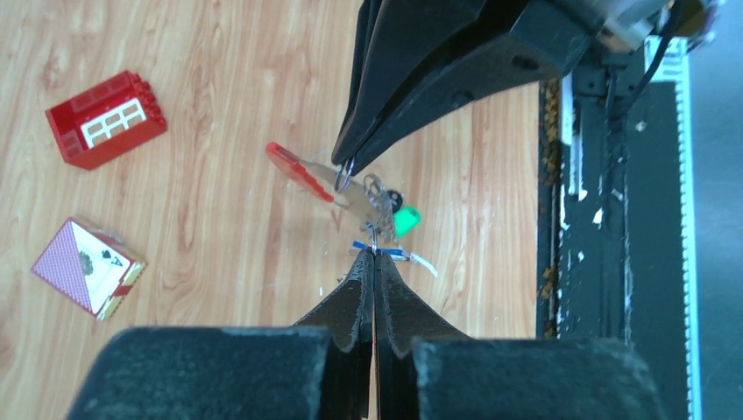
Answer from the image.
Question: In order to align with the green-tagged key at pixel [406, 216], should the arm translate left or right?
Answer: right

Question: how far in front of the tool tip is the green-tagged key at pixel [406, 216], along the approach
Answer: 6.0 in

